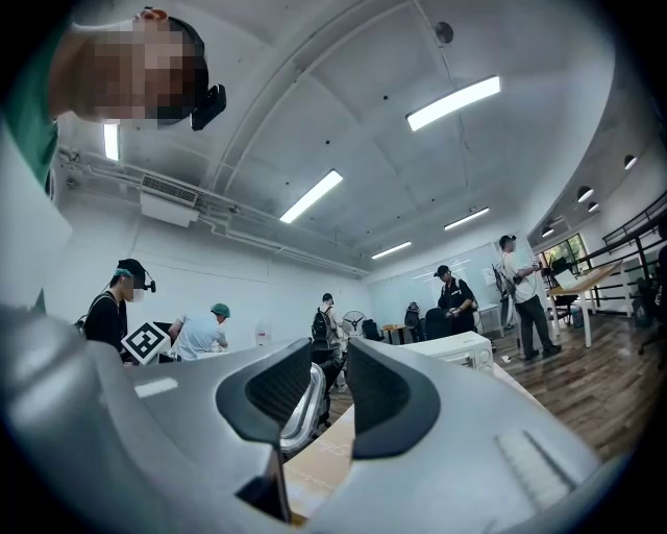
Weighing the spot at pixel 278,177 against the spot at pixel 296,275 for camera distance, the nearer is the spot at pixel 278,177.
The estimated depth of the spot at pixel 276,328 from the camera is two hundred ninety-one centimetres.
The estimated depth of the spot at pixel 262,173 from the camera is two hundred thirty-nine centimetres.
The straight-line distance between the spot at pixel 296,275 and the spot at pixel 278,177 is two hundred twenty-two centimetres.
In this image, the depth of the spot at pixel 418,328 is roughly two hundred ninety-two centimetres.
